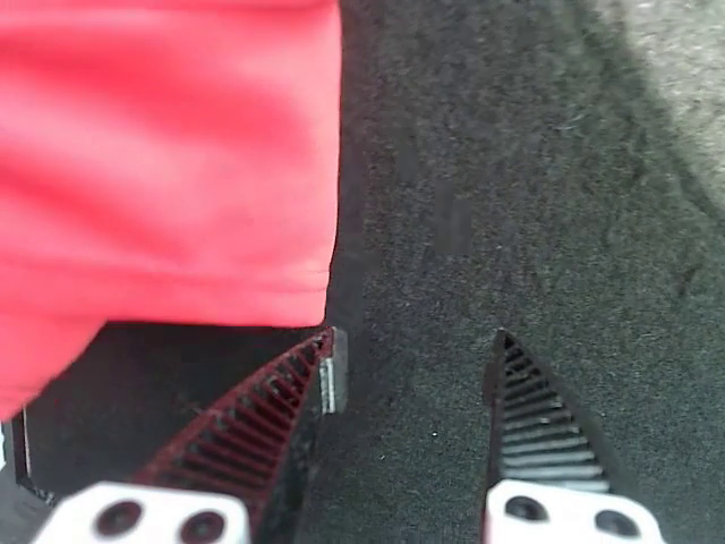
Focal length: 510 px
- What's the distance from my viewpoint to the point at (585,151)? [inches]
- 6.4 in
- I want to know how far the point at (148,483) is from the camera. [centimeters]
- 8.4 cm
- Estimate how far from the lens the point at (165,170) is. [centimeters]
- 16.7 cm
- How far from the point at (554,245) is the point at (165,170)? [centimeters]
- 13.1 cm
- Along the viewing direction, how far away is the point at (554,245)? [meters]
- 0.174 m
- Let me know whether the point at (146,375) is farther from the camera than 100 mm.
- Yes
